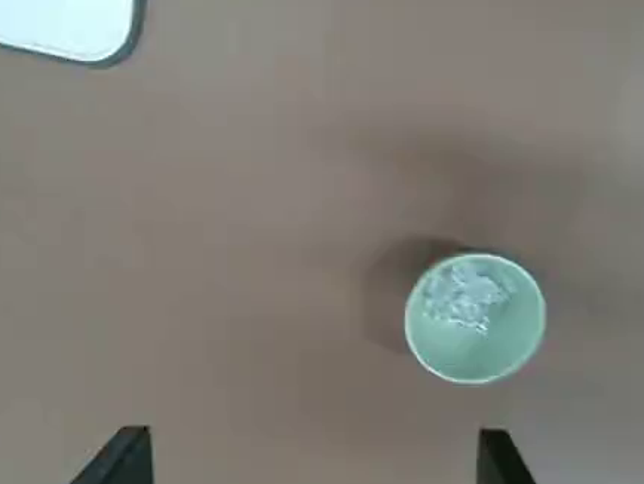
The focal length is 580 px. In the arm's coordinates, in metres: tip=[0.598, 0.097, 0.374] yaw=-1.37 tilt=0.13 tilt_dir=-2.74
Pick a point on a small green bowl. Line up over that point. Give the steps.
Small green bowl: pixel (462, 355)
Spot straight below the gripper: (335, 203)
Gap right in the image ≈ 0.115 m
Gap up in the image ≈ -0.137 m
Image right, in the arm's axes = (cos(yaw), sin(yaw)) = (cos(-1.37), sin(-1.37)) = (0.199, -0.980)
Image up, in the arm's axes = (-sin(yaw), cos(yaw)) = (0.980, 0.199)
Move = gap right × image right + gap up × image up = 0.115 × (0.199, -0.980) + (-0.137) × (0.980, 0.199) = (-0.111, -0.140) m
New position = tip + move = (0.598, 0.097) + (-0.111, -0.140) = (0.487, -0.043) m
Distance to move = √((-0.111)² + (-0.140)²) = 0.179 m
Lined up before the move (within 0.02 m)? 0.179 ≥ 0.02, so no
